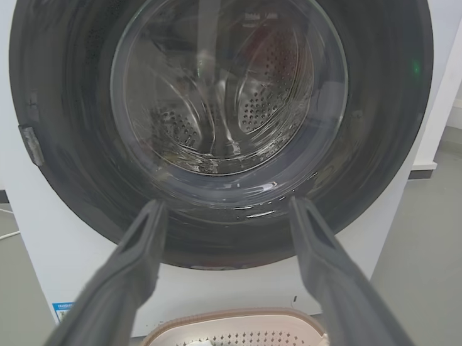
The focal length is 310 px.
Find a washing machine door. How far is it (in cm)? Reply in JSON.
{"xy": [382, 95], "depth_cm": 39.3}
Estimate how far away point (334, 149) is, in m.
0.444
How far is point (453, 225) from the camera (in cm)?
101.7
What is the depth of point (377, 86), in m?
0.389
